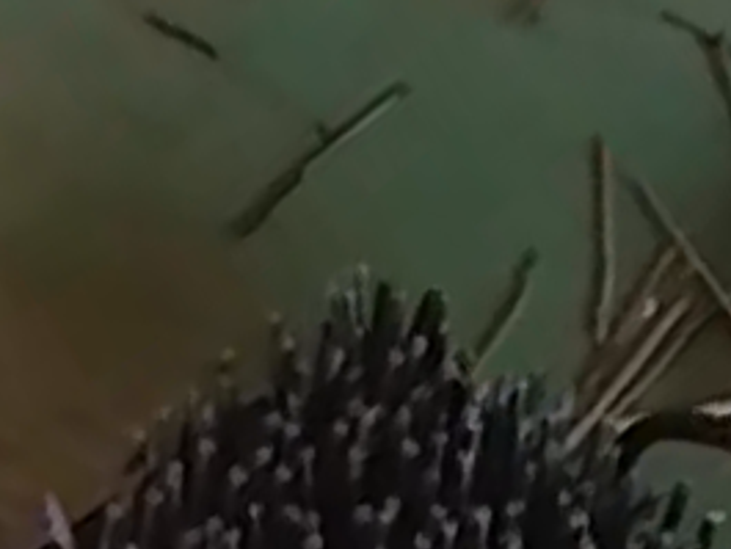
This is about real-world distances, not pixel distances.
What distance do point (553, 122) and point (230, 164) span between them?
13.1 centimetres

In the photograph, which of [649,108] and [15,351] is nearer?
[15,351]

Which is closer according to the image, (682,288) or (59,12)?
(682,288)

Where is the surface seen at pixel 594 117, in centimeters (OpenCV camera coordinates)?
(9.3, -6.4, 68.1)

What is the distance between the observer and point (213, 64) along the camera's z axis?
0.695 m

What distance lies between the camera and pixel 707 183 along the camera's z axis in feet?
2.143

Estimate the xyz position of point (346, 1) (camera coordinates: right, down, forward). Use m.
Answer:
(-0.008, -0.116, 0.719)

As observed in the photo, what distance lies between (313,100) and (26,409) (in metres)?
0.175

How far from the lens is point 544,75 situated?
0.695 metres

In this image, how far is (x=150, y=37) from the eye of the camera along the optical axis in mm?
698

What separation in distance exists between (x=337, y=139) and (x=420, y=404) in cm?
25.8

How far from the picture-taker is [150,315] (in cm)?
62.8

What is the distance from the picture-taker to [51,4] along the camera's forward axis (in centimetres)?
70.7

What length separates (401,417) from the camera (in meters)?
0.427

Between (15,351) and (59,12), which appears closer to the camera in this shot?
(15,351)

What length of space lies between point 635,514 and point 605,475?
0.053 feet

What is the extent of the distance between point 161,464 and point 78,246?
23.2 centimetres

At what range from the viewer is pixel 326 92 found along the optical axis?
688mm

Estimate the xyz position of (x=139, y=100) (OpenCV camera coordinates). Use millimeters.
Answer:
(-89, -69, 675)

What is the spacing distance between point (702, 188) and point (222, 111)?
193mm

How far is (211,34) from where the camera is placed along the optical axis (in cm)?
70.3
